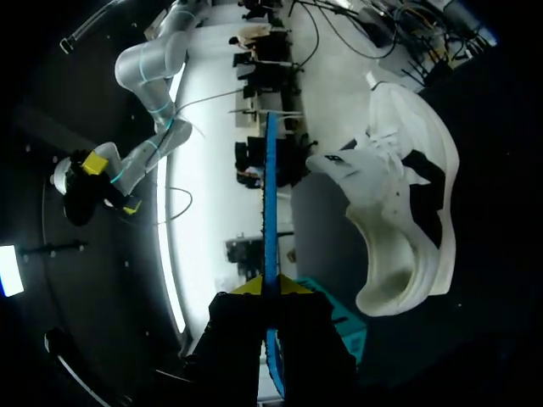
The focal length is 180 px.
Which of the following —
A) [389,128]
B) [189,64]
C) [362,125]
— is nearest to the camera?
[389,128]

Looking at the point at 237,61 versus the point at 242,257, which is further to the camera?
the point at 237,61

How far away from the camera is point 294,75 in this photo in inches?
102.04

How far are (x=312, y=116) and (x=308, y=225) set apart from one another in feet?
7.160

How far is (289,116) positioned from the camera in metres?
2.812

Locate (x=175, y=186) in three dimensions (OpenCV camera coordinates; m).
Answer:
(-1.830, -0.417, 3.028)

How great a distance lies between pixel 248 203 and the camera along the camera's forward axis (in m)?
3.174

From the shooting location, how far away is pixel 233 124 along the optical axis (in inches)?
126.56

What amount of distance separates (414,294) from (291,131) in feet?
11.455

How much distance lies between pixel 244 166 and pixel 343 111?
136.7cm

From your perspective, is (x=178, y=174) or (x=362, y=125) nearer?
(x=362, y=125)

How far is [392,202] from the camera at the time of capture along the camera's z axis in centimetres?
12.9

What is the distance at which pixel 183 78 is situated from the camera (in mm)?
3095

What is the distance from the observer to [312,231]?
63.7 cm

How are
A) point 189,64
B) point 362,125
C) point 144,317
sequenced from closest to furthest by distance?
point 362,125
point 144,317
point 189,64

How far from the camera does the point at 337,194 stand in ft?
1.438

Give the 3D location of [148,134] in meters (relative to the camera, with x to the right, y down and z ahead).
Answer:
(-2.365, -1.419, 2.636)

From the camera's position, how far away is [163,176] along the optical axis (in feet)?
8.786

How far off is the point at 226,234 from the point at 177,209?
105.7cm

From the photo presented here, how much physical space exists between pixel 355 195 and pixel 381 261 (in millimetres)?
112

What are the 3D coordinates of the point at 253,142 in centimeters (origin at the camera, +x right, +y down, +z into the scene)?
(-23.7, -84.0, 216.2)

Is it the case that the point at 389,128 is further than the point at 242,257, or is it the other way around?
the point at 242,257

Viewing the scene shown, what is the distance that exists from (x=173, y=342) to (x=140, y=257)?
1.931 m
